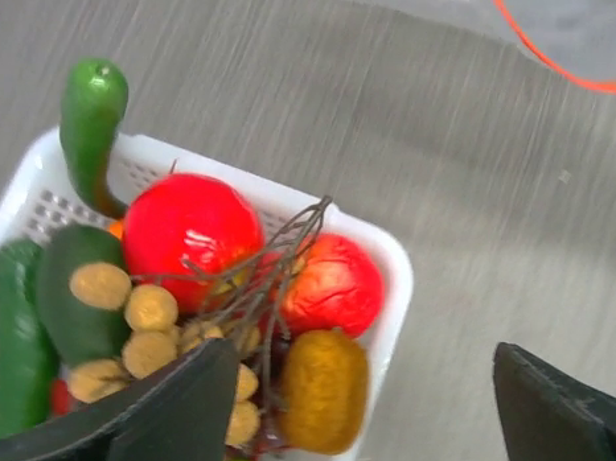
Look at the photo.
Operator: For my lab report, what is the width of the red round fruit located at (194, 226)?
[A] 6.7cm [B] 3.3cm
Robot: [A]
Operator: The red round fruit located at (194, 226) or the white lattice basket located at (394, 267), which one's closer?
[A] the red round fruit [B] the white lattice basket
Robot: [A]
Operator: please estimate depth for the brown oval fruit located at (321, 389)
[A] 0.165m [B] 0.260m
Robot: [B]
